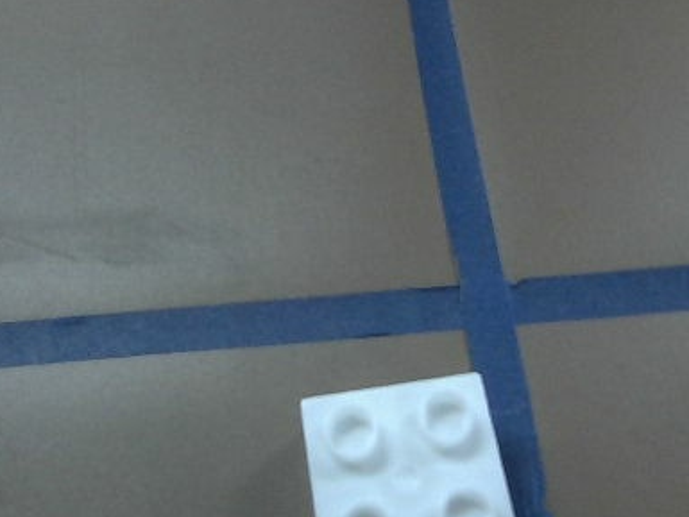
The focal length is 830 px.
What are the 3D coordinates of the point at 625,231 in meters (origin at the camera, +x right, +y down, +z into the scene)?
(0.060, -0.006, 0.181)

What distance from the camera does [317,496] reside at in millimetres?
137

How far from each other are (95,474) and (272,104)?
93 mm

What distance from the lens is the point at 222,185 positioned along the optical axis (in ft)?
0.617

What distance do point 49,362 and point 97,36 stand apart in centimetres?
8.7

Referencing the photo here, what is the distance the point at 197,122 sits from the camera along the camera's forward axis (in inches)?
7.72

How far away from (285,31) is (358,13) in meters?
0.019

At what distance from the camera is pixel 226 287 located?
17.7 cm

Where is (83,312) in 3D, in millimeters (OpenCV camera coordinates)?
(-56, 11, 175)

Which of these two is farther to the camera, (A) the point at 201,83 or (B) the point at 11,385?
(A) the point at 201,83

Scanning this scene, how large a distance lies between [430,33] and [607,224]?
65 mm

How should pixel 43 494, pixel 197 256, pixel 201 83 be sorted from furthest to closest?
pixel 201 83 > pixel 197 256 > pixel 43 494

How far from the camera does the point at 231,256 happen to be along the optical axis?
0.180 metres

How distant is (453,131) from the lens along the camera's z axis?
193mm

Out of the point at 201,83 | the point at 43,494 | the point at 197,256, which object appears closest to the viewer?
the point at 43,494

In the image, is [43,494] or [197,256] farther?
[197,256]

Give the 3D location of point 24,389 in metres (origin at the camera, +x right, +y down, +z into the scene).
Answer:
(-0.066, 0.027, 0.168)

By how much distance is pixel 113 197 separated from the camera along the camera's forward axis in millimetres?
187

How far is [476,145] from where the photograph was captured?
19.1 cm

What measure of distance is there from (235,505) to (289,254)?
0.176ft

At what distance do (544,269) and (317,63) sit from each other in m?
0.074

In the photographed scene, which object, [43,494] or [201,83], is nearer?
[43,494]

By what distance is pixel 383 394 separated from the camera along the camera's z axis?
0.144m
